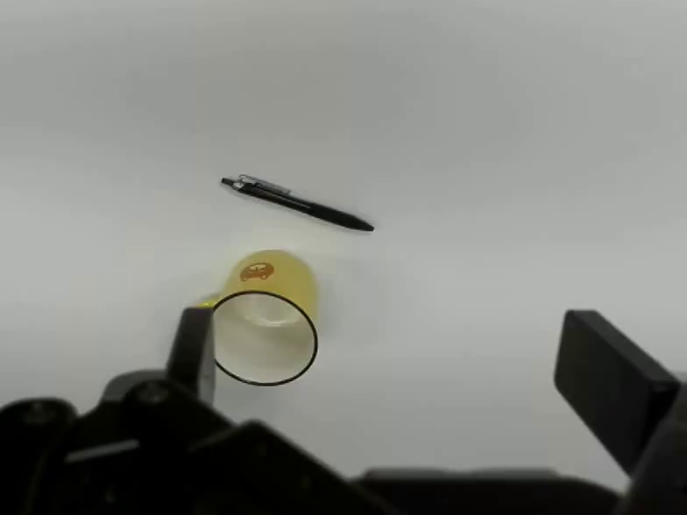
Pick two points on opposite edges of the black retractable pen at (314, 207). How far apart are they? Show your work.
Real span ~ 13.6 cm
Endpoints: (225, 178), (372, 227)
Apparent span = sqrt((372 - 225)**2 + (227 - 178)**2) = 155 px
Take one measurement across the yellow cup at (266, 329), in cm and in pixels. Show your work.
Real span ~ 11.9 cm
Endpoints: (254, 253), (276, 385)
Apparent span = sqrt((276 - 254)**2 + (385 - 253)**2) = 134 px
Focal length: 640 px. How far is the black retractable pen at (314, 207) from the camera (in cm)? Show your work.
Distance = focal length * real span / apparent span = 640 * 13.6 / 155 = 56.2 cm
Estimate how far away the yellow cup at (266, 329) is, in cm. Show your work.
Distance = focal length * real span / apparent span = 640 * 11.9 / 134 = 56.8 cm
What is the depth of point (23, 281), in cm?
64.3
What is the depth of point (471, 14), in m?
0.477
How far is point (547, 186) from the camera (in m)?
0.533
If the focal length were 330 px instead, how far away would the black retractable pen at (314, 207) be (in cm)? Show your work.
Distance = focal length * real span / apparent span = 330 * 13.6 / 155 = 29.0 cm
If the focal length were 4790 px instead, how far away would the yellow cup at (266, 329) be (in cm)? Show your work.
Distance = focal length * real span / apparent span = 4790 * 11.9 / 134 = 425.4 cm
